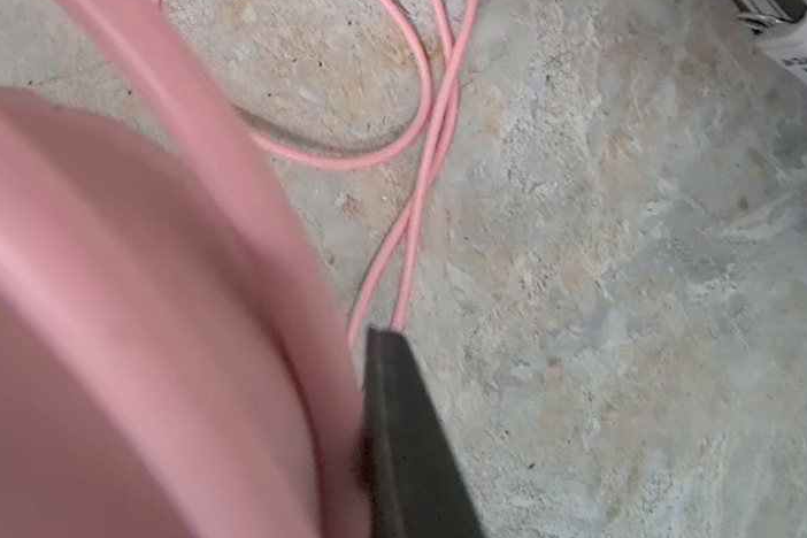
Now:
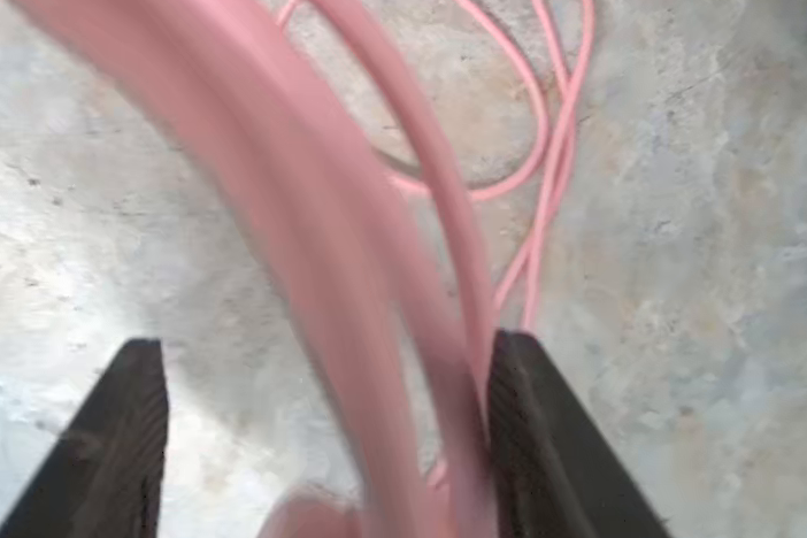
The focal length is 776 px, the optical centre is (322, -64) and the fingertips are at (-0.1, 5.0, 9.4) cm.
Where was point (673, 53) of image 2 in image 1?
[553, 18]
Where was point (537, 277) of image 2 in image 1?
[416, 241]
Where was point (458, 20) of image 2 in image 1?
out of view
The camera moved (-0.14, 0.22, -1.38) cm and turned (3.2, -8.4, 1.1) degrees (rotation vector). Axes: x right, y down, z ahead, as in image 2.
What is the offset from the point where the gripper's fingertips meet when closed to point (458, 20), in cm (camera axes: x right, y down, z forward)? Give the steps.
Same point in image 1: out of view, so can't triangulate
Depth by eye ≈ 30.3 cm
Right of the camera ≈ 5.3 cm
Down from the camera ≈ 3.1 cm
From the fingertips = (right, down, depth) − fingertips = (5.3, 3.1, 30.3) − (-0.1, 5.0, 9.4) = (5.4, -1.9, 20.9) cm
Is that point where the fingertips would close? no
